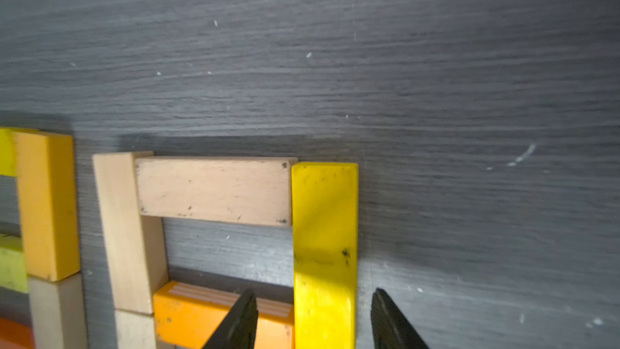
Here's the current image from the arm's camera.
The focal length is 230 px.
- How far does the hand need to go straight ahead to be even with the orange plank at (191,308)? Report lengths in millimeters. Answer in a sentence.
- Ignoring sideways offset, the orange plank at (191,308) is ahead of the fingertips along the tool axis by 19 mm.
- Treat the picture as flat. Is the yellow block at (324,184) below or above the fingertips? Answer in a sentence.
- In the picture, the yellow block at (324,184) is above the fingertips.
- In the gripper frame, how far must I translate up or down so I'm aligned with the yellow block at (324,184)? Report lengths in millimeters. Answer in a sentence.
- The gripper's vertical error to the yellow block at (324,184), expressed in its own frame, is 38 mm up.
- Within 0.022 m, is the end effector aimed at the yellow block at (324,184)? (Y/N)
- N.
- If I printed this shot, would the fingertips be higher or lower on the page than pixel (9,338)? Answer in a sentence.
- In the shot, the fingertips appear higher than pixel (9,338).
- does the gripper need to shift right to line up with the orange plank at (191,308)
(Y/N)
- N.
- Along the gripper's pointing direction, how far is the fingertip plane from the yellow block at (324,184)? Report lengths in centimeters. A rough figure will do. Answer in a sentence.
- Projected onto the approach axis, the distance from the fingertips to the yellow block at (324,184) comes to 2 cm.
